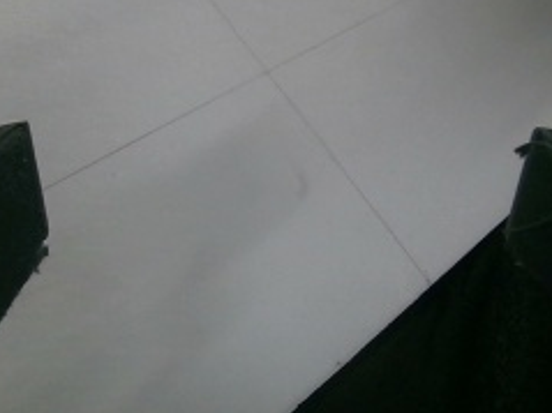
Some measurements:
The real-world distance between the spot at 26,213 and the spot at 174,58 is approximately 0.129 meters.
The depth of the spot at 301,8 is 0.227 meters.
Along the camera's viewing axis, the spot at 174,58 is 0.198 meters out.
The range from the camera to the spot at 331,331 is 0.180 meters.
Depth-wise, of the spot at 259,40 and the spot at 26,213, the nearer is the spot at 26,213.
Straight-line distance, the spot at 331,331 to the spot at 259,40: 0.123 meters.
The spot at 486,393 appears at a camera distance of 0.190 meters.
The estimated depth of the spot at 407,125 from the camera is 0.222 meters.
